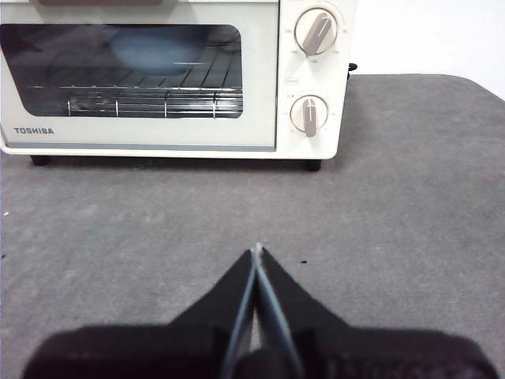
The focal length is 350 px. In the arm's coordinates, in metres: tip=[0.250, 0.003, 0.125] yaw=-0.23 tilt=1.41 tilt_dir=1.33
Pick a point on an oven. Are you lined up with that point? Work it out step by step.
Oven: pixel (114, 95)
Going straight down, the gripper lands: below the image
Offset right in the image ≈ -0.140 m
Offset up in the image ≈ 0.248 m
Image right, in the arm's axes = (cos(yaw), sin(yaw)) = (cos(-0.23), sin(-0.23)) = (0.974, -0.228)
Image up, in the arm's axes = (-sin(yaw), cos(yaw)) = (0.228, 0.974)
Move = offset right * image right + offset up * image up = -0.140 * (0.974, -0.228) + 0.248 * (0.228, 0.974) = (-0.080, 0.273) m
Target = tip + move = (0.250, 0.003) + (-0.080, 0.273) = (0.170, 0.276) m
Length of the move = sqrt((-0.080)^2 + 0.273^2) = 0.284 m
Lined up (within 0.02 m)? 0.284 >= 0.02, so no
